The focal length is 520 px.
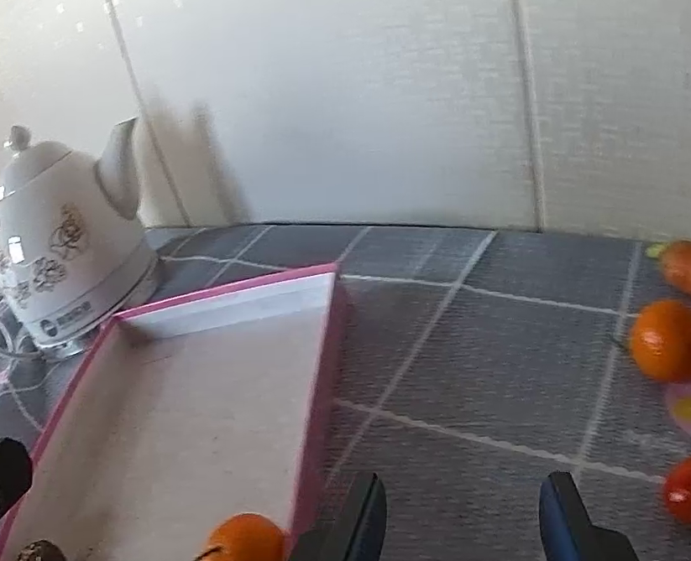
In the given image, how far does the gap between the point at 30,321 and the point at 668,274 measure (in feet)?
1.633

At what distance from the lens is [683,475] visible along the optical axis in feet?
0.494

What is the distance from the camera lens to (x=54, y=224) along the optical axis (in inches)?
15.01

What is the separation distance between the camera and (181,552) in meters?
0.216

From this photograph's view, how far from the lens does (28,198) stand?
37.7cm

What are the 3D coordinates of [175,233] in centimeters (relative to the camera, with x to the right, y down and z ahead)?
(-19.4, -5.6, 56.3)

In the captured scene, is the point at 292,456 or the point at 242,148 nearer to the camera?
the point at 292,456

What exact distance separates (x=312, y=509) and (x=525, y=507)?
9.1cm

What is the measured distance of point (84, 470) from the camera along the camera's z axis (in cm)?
28.8

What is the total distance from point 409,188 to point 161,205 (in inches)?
13.04

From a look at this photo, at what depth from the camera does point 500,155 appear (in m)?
0.348

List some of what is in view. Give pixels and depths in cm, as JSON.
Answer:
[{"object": "pink-rimmed white tray", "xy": [322, 350], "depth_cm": 26.6}, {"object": "orange", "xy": [243, 550], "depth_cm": 16.9}]

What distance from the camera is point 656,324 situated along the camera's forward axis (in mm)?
204

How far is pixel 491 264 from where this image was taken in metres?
0.335

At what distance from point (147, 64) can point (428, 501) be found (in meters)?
0.484

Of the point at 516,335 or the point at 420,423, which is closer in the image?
the point at 420,423

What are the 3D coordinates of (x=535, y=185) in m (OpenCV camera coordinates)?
(0.133, -0.071, 0.349)

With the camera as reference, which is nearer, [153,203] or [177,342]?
[177,342]
